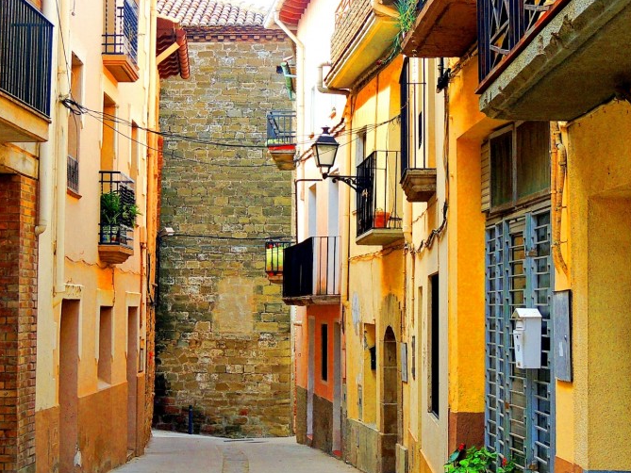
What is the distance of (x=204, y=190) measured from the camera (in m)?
32.0

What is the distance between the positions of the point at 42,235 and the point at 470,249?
5425 millimetres

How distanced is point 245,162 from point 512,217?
76.3 ft

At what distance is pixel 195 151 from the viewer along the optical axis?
3210 centimetres

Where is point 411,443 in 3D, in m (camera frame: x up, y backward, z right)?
(-2.47, -14.60, 1.15)

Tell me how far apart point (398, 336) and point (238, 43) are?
58.4 feet

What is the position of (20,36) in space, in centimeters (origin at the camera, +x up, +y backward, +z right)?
(191, -1146, -281)

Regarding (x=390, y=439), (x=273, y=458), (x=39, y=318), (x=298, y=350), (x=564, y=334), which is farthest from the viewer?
(x=298, y=350)

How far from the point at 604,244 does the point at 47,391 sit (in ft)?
28.2

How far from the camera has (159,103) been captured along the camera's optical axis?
3214 centimetres

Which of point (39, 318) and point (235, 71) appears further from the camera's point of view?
point (235, 71)

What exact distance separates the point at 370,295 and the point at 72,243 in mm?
5009

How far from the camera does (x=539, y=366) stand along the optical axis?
8.03 m

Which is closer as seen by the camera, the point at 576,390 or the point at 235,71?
the point at 576,390

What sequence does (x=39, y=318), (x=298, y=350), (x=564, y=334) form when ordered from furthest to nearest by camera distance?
(x=298, y=350), (x=39, y=318), (x=564, y=334)

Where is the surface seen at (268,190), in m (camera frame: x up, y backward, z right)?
(1.21, -32.09, -1.25)

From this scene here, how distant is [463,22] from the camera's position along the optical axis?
29.7 feet

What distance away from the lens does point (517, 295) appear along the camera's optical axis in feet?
30.2

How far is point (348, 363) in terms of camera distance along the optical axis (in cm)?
2097

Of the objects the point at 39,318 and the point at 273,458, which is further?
the point at 273,458

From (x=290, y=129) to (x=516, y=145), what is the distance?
2263 centimetres

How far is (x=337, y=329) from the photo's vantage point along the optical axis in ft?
77.4

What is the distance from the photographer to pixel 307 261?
2386 cm
